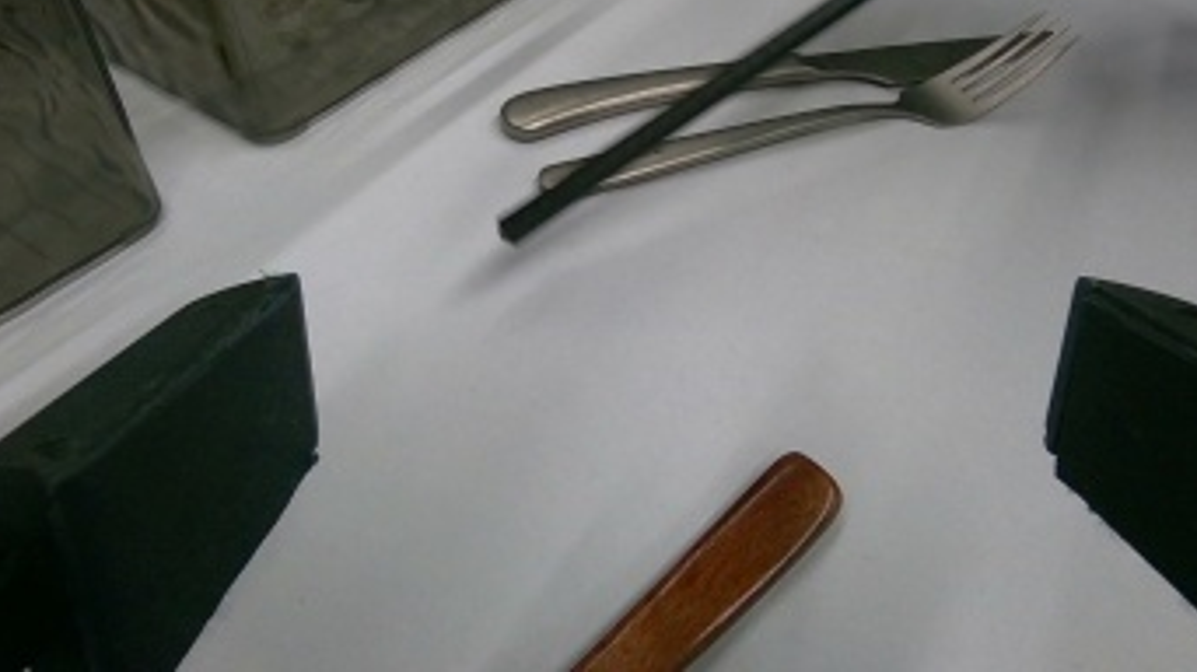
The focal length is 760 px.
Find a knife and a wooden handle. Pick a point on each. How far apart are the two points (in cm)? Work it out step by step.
Knife: at (547, 110), depth ~ 23.6 cm
Wooden handle: at (750, 547), depth ~ 14.5 cm
Difference across the image ~ 11.1 cm
Depth difference = 23.6 - 14.5 = 9.1 cm
Distance = sqrt(difference across the image**2 + depth difference**2) = sqrt(11.1**2 + 9.1**2) = 14.4 cm
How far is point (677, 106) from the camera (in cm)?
20.1
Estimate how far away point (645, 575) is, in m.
0.14
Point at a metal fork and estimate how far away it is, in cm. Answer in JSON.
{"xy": [964, 92], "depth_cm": 26.8}
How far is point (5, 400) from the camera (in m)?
0.16
